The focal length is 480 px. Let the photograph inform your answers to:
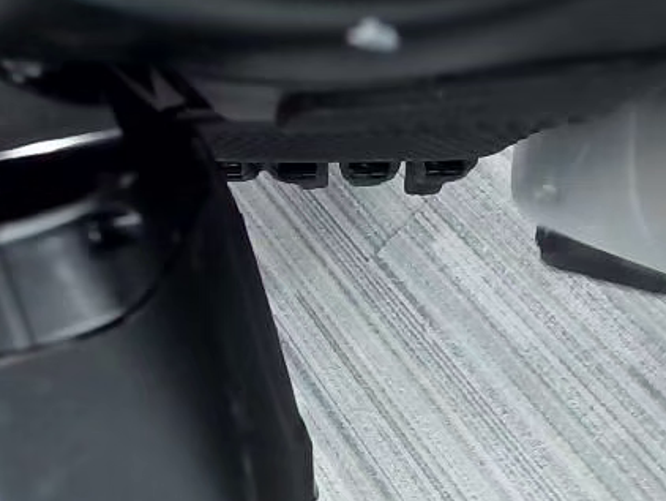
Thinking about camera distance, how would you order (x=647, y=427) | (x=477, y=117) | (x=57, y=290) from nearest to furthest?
1. (x=57, y=290)
2. (x=477, y=117)
3. (x=647, y=427)

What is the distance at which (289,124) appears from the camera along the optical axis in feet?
0.214

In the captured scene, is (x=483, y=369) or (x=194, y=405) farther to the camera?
(x=483, y=369)

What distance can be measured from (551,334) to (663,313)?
104 millimetres

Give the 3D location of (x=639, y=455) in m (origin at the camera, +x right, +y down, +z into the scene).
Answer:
(0.313, 0.211, 0.503)

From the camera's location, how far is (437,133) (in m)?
0.073

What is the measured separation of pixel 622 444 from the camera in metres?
0.511

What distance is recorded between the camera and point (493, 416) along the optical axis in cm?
56.9

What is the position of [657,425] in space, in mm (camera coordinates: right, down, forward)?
(326, 178, 499)

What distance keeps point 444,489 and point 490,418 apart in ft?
0.358

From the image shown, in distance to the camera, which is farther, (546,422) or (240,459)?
(546,422)

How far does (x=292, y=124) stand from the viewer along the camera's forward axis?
6.6cm

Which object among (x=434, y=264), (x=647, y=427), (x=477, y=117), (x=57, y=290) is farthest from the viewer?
(x=434, y=264)

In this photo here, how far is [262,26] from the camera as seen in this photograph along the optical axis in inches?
1.87

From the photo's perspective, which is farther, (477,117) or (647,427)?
(647,427)

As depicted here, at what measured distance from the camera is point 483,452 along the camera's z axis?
57.1 centimetres

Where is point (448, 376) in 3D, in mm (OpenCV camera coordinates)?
(142, 156, 594)

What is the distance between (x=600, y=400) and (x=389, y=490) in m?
0.278

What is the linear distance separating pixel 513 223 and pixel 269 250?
0.344 meters

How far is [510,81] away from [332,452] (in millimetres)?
674

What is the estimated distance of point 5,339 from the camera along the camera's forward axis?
0.038 meters

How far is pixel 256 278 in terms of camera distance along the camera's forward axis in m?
0.064
